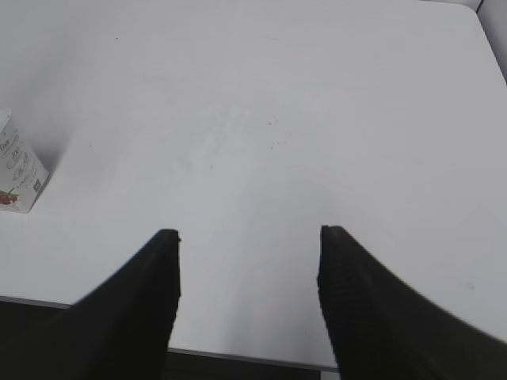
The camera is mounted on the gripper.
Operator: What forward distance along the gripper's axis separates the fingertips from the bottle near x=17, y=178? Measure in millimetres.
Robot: 236
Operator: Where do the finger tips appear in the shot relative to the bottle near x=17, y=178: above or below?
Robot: Below
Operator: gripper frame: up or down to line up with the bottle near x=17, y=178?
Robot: down
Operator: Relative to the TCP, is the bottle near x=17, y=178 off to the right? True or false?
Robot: False
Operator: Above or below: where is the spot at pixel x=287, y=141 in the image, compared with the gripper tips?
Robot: Above
